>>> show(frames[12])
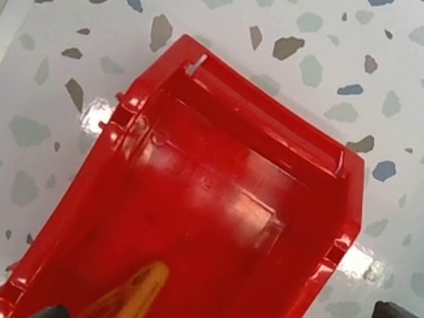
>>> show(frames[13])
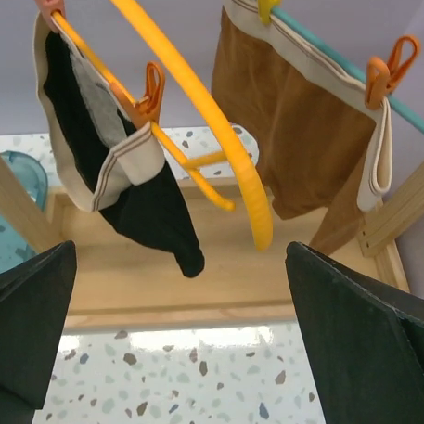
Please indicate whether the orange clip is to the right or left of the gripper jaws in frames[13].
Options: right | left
right
